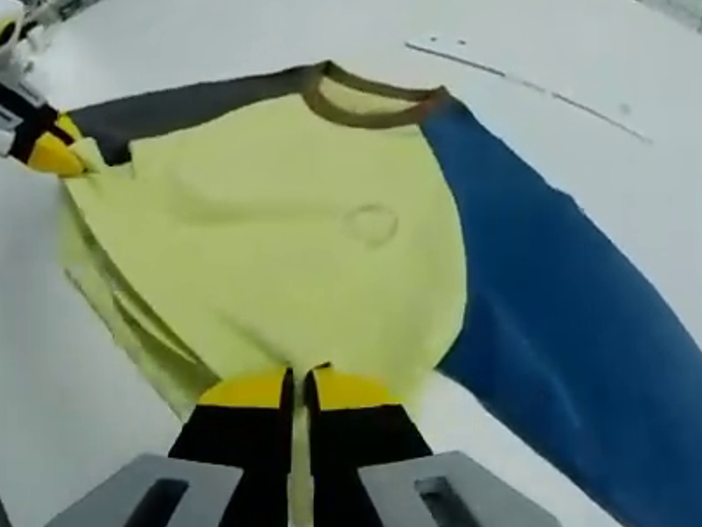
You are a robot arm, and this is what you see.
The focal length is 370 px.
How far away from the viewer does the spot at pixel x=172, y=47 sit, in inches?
It's 17.6 inches away.

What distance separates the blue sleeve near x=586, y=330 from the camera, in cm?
The blue sleeve near x=586, y=330 sits about 17.4 centimetres away.

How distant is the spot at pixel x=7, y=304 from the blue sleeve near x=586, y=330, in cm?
They're about 43.4 centimetres apart.

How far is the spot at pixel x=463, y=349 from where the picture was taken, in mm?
179 millimetres or so.

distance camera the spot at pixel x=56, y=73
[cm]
52.9 centimetres.

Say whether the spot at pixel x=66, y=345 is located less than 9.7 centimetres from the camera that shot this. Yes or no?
No

